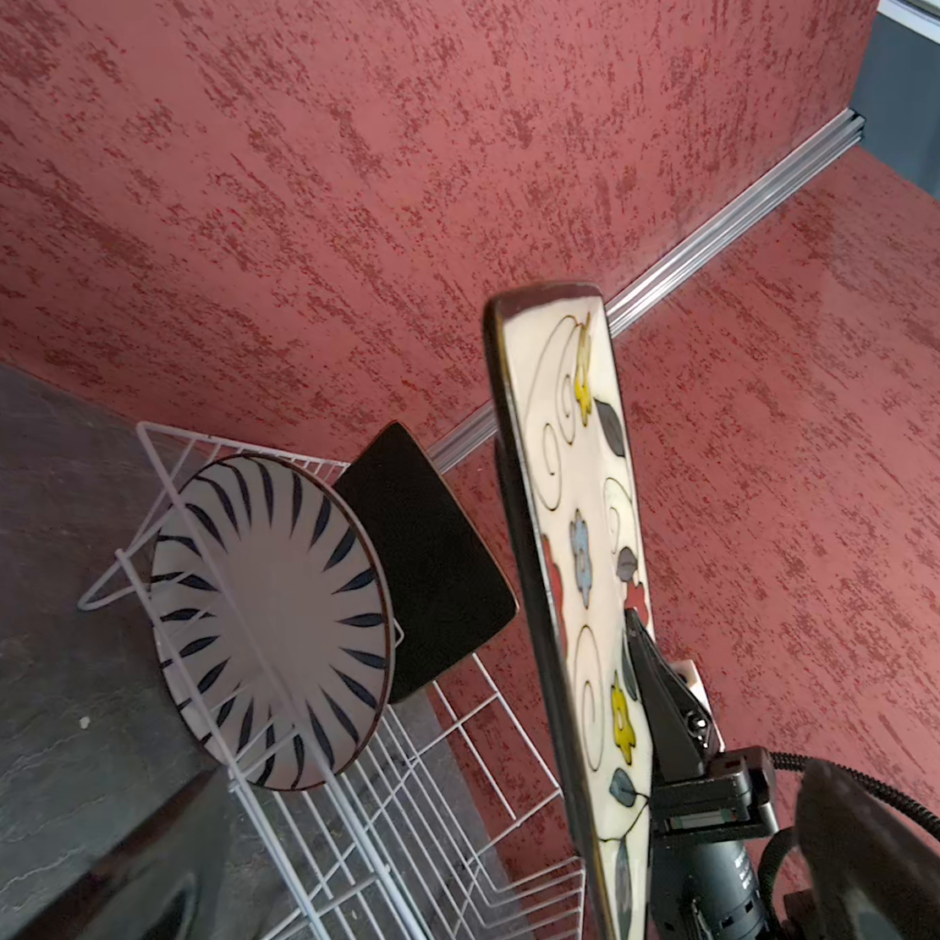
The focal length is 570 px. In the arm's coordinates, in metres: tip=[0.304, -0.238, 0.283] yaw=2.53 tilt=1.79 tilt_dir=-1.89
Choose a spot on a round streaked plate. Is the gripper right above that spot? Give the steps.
Round streaked plate: at (272, 635)
Where the gripper would land: left of the image
Offset right in the image ≈ -0.029 m, ignoring height (the point only appears right of the landing spot because of the viewpoint)
Offset up in the image ≈ 0.275 m
Image right, in the arm's axes = (cos(yaw), sin(yaw)) = (cos(2.53), sin(2.53)) = (-0.819, 0.574)
Image up, in the arm's axes = (-sin(yaw), cos(yaw)) = (-0.574, -0.819)
Move = offset right × image right + offset up × image up = -0.029 × (-0.819, 0.574) + 0.275 × (-0.574, -0.819) = (-0.134, -0.242) m
New position = tip + move = (0.304, -0.238) + (-0.134, -0.242) = (0.170, -0.480) m
Length of the move = √((-0.134)² + (-0.242)²) = 0.277 m
Lined up (within 0.02 m)? 0.277 ≥ 0.02, so no
